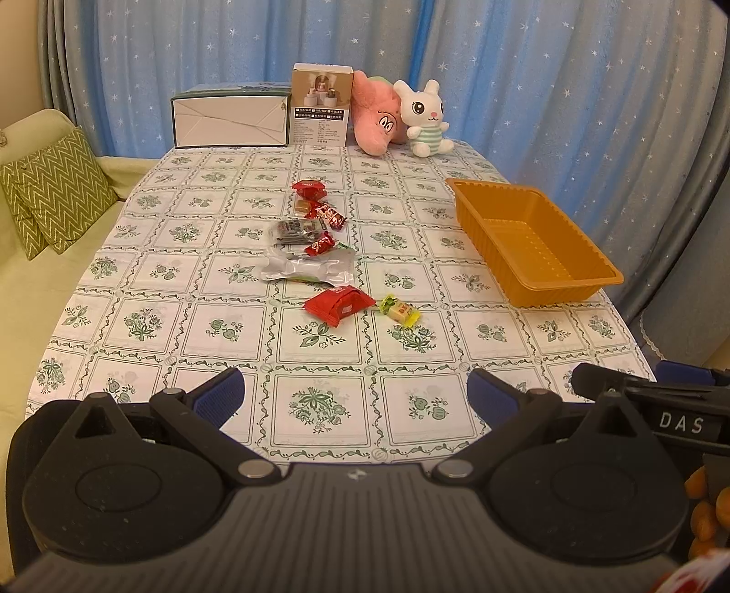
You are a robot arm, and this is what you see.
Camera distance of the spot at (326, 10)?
about 747 millimeters
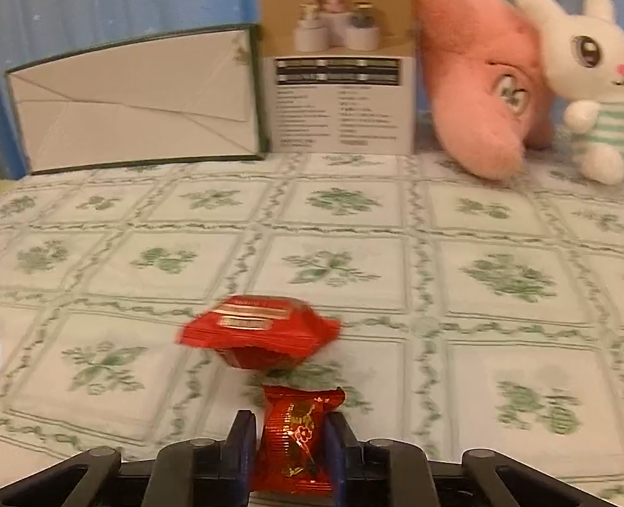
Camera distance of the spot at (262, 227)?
about 305 millimeters
